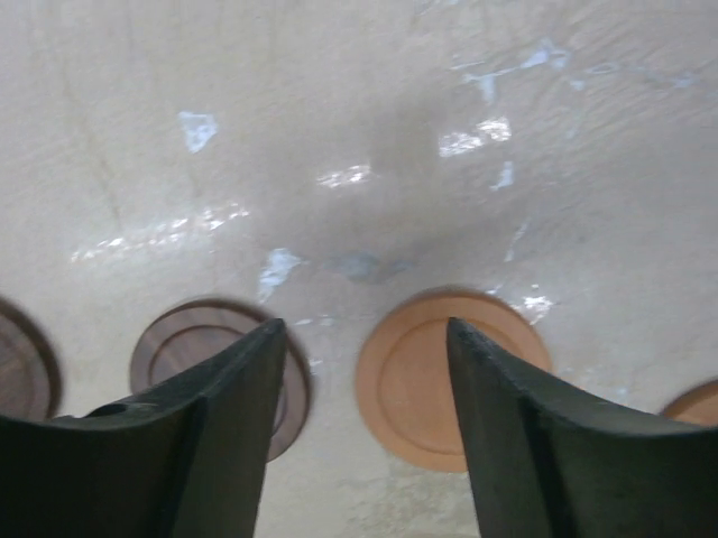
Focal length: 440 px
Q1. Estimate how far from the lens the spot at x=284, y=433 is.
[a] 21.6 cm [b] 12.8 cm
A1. [a] 21.6 cm

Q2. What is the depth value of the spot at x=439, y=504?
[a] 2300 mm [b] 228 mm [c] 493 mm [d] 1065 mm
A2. [b] 228 mm

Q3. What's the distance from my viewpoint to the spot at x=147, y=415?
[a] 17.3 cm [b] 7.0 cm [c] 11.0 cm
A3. [b] 7.0 cm

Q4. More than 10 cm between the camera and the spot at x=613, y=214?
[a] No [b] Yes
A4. [b] Yes

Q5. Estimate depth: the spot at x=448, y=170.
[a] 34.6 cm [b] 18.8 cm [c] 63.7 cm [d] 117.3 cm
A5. [b] 18.8 cm

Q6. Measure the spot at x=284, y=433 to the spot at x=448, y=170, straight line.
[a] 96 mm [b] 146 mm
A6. [b] 146 mm

